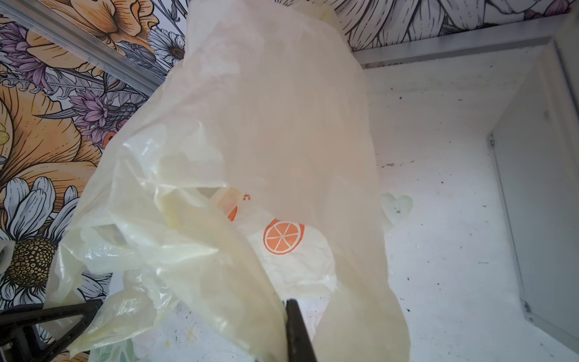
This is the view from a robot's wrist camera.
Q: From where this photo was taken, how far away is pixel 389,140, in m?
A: 0.27 meters or so.
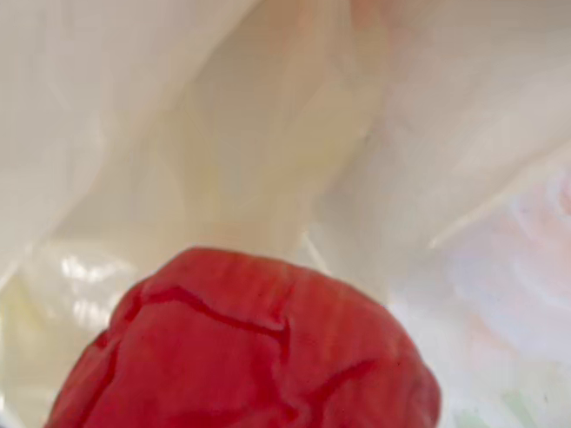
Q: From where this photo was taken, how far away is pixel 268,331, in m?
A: 0.08 meters or so.
